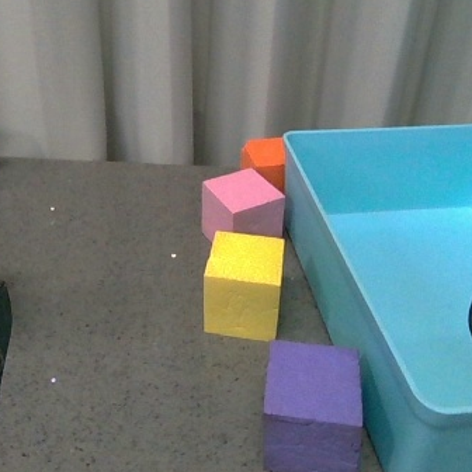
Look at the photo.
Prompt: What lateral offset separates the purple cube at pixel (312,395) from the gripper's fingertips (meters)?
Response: Approximately 0.070m to the right.

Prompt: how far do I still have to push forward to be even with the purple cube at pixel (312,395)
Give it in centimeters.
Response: 14.8cm forward.

